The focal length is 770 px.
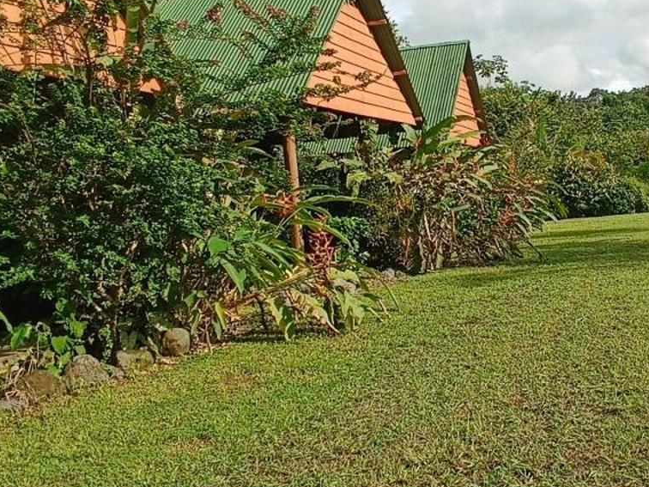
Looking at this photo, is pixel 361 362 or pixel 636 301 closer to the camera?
pixel 361 362

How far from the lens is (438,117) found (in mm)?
19337

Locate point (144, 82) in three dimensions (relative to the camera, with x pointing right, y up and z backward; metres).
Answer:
(-1.43, 1.35, -6.81)

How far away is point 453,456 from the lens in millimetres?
3745

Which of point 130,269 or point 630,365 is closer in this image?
point 630,365

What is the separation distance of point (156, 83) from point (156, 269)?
1.62 metres

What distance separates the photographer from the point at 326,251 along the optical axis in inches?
311

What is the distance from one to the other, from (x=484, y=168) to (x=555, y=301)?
4.06m

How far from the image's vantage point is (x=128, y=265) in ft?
20.7

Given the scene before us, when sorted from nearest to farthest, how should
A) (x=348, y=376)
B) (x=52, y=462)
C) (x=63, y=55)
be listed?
(x=52, y=462), (x=348, y=376), (x=63, y=55)

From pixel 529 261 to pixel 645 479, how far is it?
867cm

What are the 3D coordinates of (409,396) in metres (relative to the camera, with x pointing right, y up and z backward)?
(0.56, -0.95, -4.88)

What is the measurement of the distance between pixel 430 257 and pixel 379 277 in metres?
1.54

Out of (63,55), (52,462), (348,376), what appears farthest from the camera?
(63,55)

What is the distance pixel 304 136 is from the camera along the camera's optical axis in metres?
9.12

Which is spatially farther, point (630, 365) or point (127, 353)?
point (127, 353)

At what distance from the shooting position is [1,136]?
646cm

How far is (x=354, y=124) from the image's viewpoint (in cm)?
1250

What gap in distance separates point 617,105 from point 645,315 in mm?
41911

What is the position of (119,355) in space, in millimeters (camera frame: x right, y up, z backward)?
(-1523, -858, -6574)

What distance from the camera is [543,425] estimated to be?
403 cm

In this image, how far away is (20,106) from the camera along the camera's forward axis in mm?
6122

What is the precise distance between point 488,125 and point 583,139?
215 inches
